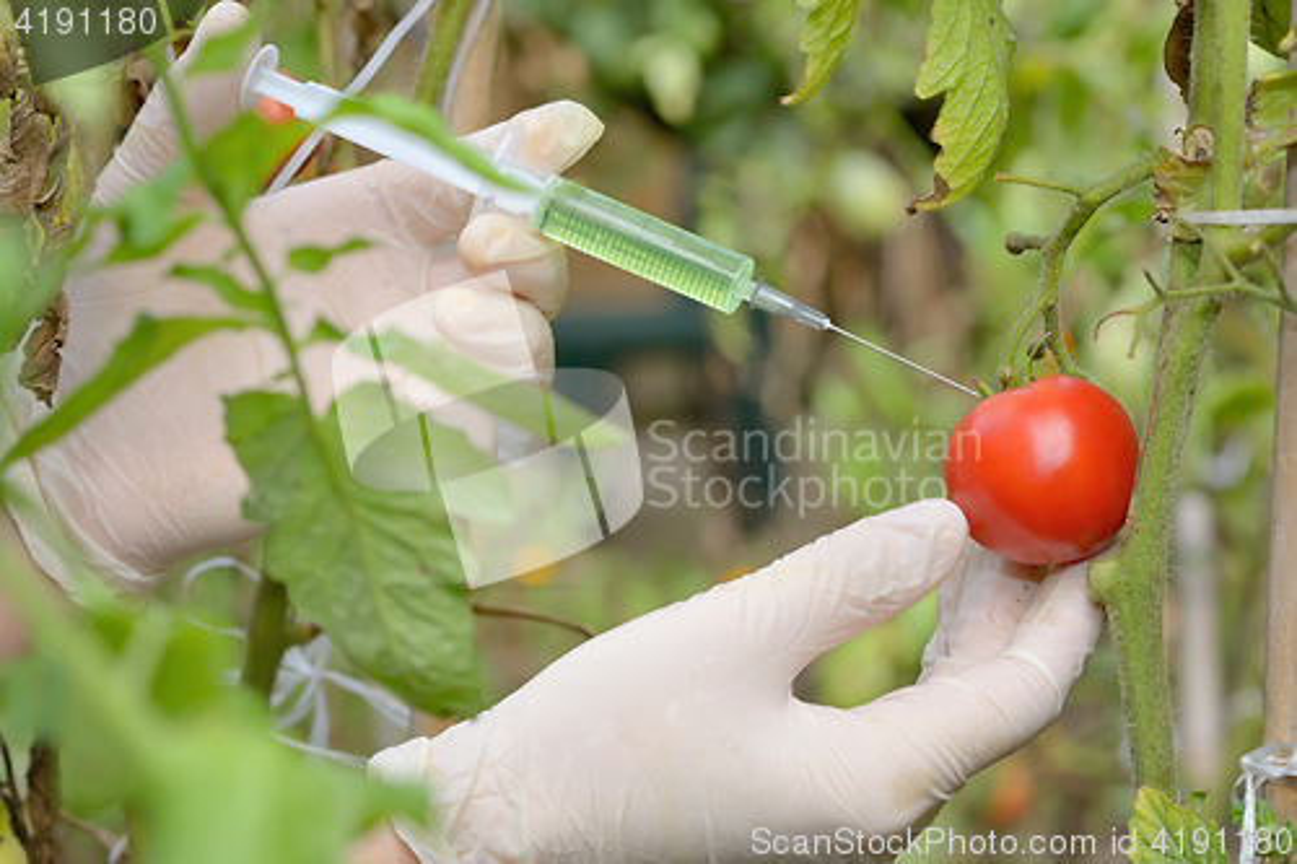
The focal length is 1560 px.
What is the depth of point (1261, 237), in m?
0.322
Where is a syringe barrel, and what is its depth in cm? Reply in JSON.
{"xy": [642, 245], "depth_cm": 41.5}
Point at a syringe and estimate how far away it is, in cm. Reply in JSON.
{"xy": [564, 211], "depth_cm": 41.2}
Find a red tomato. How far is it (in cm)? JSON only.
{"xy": [1044, 470], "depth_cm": 35.7}
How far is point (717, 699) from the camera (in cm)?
37.0
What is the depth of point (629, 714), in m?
0.367
